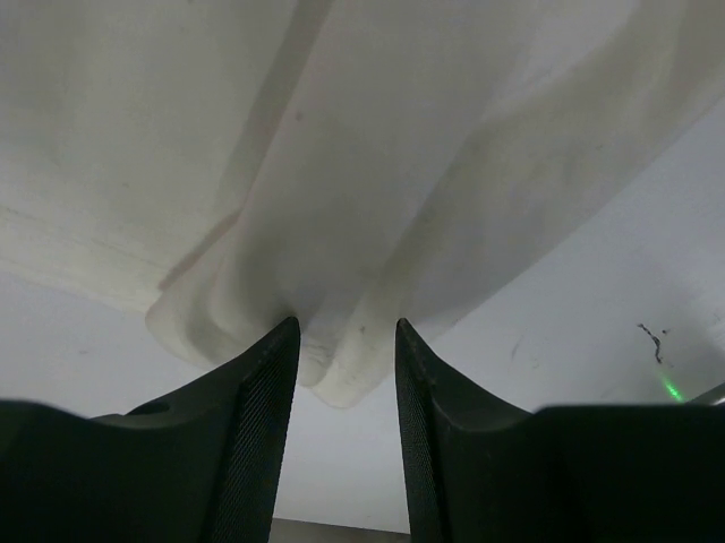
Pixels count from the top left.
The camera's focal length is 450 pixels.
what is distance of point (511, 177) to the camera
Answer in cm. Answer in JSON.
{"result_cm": 13.7}
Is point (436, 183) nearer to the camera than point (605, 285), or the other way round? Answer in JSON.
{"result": "point (436, 183)"}
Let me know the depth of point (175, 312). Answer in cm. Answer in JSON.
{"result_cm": 16.2}
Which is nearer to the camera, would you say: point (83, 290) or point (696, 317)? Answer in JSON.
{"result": "point (83, 290)"}
